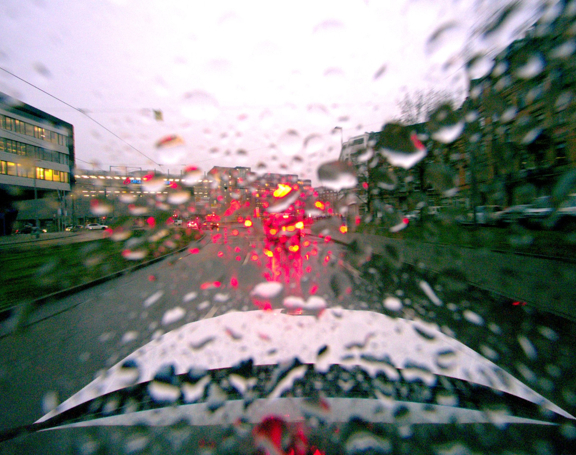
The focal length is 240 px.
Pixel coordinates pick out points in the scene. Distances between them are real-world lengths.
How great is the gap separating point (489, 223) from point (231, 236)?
60.7 meters

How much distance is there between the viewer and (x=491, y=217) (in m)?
16.0

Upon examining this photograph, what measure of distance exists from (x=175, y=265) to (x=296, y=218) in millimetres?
6909

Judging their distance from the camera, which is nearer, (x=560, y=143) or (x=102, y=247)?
(x=102, y=247)

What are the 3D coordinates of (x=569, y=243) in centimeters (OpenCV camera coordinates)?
(835, 46, 684)

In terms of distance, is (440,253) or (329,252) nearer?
(440,253)

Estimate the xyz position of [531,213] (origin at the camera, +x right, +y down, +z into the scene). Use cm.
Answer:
(1164, -67, 1104)

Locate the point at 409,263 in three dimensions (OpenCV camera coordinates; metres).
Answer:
(3.75, 1.08, 7.33)

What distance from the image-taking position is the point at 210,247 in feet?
221

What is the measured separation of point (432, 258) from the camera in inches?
294

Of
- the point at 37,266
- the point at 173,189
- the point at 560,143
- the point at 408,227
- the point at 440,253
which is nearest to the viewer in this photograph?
the point at 440,253

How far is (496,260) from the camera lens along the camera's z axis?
20.7 feet

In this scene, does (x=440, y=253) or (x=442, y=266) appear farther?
(x=440, y=253)

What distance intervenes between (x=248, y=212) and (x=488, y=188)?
38.4 m

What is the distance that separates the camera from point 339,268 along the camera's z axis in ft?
24.7

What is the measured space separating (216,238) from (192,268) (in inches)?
2467

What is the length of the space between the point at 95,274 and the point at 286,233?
8537 millimetres

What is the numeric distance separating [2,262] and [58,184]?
51.8 meters

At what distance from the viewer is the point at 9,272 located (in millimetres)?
7617

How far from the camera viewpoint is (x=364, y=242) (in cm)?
1270

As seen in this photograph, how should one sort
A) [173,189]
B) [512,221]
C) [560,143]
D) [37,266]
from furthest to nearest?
[173,189] > [560,143] > [512,221] > [37,266]

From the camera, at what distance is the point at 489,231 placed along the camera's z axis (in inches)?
454

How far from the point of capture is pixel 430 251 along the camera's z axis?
8.48 metres
